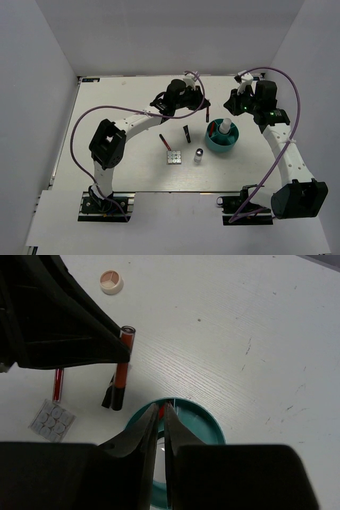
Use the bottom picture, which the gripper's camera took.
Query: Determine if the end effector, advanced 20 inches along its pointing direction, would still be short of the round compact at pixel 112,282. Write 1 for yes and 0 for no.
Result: 0
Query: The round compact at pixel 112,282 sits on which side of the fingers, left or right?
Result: left
